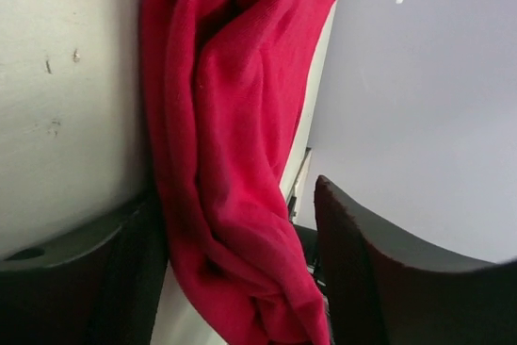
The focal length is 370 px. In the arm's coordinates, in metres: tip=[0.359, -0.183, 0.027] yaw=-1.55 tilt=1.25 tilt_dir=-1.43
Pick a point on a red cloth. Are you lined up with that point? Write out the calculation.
Red cloth: pixel (237, 3)
Going straight down, the gripper lands at: (177, 182)
Gap right in the image: about 0.004 m
Gap up in the image: about 0.079 m
Image right, in the arm's axes = (cos(yaw), sin(yaw)) = (cos(-1.55), sin(-1.55)) = (0.021, -1.000)
Image up, in the arm's axes = (-sin(yaw), cos(yaw)) = (1.000, 0.021)
Move = gap right * image right + gap up * image up = 0.004 * (0.021, -1.000) + 0.079 * (1.000, 0.021) = (0.079, -0.002) m
Goal = tip + move = (0.359, -0.183) + (0.079, -0.002) = (0.438, -0.185) m
Length of the move = sqrt(0.079^2 + (-0.002)^2) = 0.079 m
Lined up (within 0.02 m)? 0.079 >= 0.02, so no
